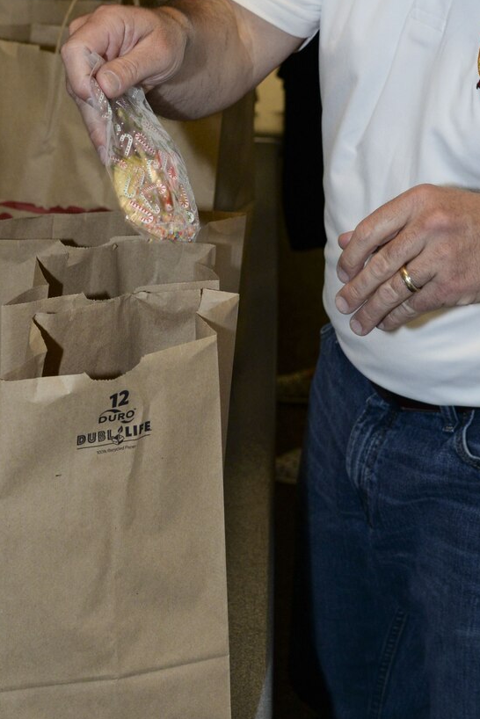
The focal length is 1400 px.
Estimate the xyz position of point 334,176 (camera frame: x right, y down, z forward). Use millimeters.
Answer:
(88, -171, 1292)

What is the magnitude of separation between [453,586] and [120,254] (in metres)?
0.41

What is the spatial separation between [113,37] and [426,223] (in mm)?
367

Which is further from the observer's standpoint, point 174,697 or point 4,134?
point 4,134

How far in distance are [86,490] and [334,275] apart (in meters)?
0.52

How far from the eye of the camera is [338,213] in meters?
1.30

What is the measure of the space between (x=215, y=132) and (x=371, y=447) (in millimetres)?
569

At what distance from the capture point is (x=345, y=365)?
138cm

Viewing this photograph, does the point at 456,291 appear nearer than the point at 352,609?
Yes

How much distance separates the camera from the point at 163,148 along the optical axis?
1.23 m

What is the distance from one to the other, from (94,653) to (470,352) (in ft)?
1.38

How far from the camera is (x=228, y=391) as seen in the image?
1131 mm

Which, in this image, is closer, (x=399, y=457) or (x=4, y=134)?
(x=399, y=457)

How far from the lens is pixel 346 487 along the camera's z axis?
1.39 m

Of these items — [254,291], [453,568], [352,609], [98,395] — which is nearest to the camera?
[98,395]

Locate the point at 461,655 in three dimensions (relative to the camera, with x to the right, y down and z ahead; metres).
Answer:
(0.19, 0.25, 1.25)

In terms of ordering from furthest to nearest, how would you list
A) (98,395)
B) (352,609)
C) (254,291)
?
(254,291)
(352,609)
(98,395)

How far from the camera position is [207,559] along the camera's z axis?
1001 millimetres

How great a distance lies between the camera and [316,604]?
4.92 feet

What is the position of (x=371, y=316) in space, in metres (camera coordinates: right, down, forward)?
(0.10, -0.03, 1.02)

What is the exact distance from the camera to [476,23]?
1142mm

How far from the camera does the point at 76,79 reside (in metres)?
1.16

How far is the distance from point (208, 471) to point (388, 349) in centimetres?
32
